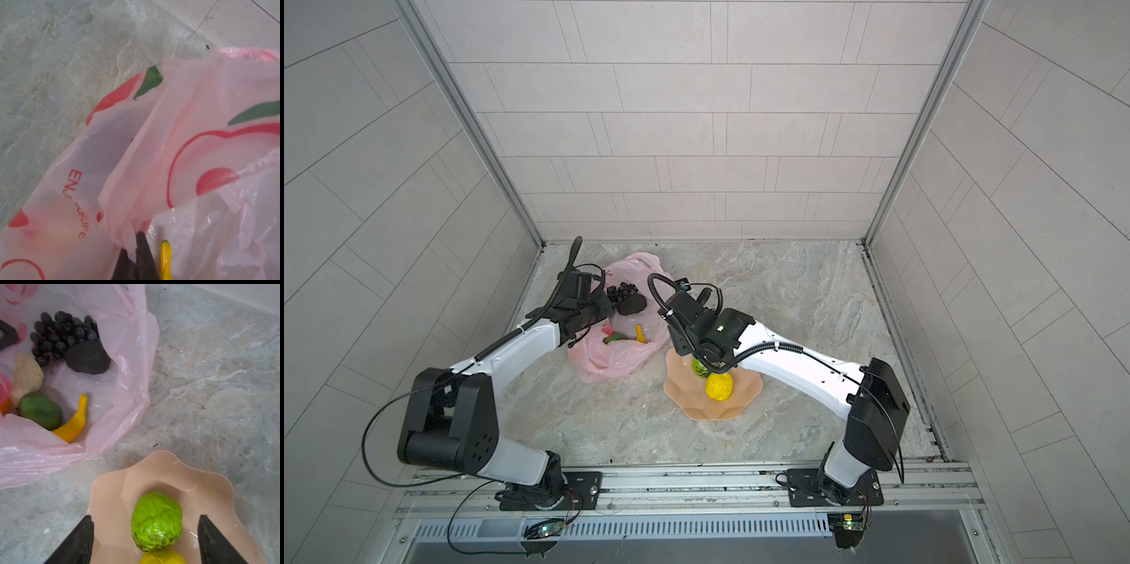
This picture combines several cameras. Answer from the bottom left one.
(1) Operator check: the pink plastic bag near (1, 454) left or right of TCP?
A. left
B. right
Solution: A
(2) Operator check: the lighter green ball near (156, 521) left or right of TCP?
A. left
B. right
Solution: B
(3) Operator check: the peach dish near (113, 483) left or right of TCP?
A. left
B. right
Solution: A
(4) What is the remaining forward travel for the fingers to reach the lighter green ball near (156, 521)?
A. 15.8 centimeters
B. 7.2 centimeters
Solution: B
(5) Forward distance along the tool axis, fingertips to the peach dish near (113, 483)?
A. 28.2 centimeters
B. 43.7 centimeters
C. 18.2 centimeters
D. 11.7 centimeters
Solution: D
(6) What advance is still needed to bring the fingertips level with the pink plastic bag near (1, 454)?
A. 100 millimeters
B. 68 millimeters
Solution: A
